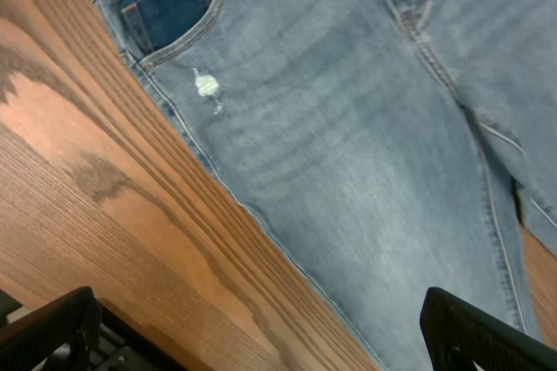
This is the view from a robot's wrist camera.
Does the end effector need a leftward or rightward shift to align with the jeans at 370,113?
right

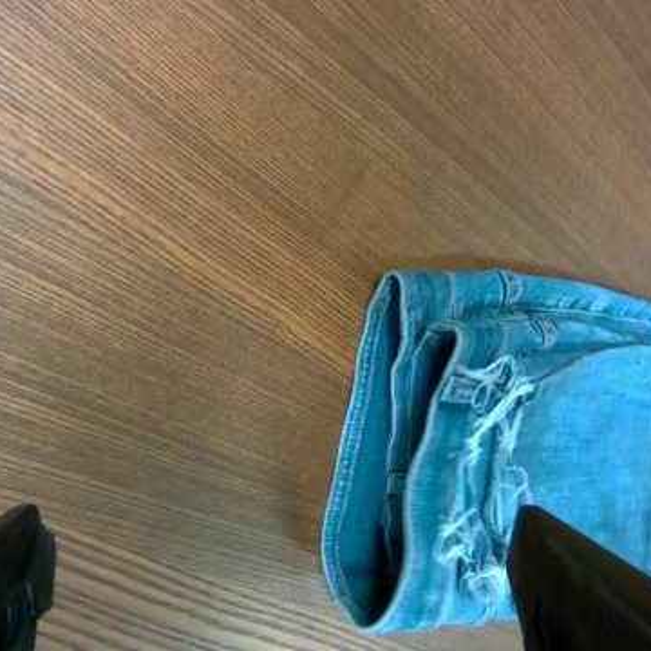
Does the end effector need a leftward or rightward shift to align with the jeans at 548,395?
right

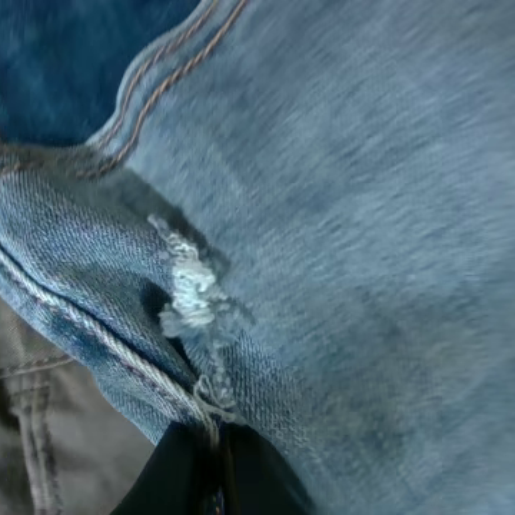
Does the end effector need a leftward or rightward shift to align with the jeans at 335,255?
right

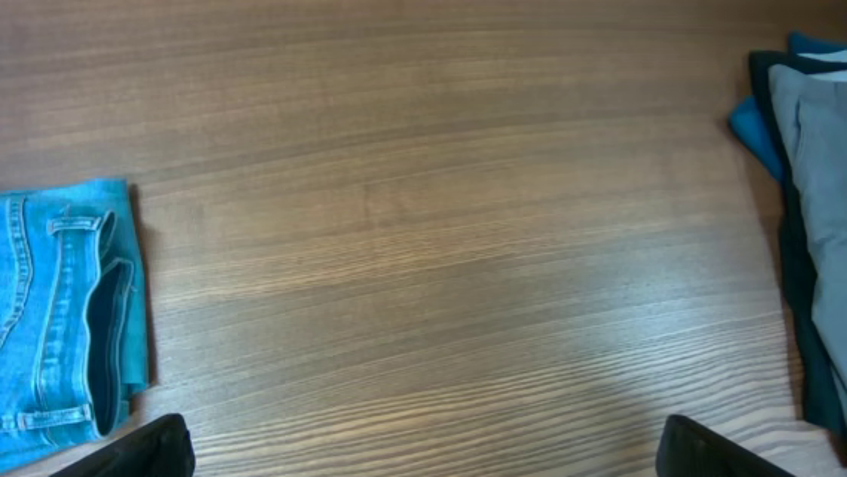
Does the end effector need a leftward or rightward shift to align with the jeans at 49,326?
left

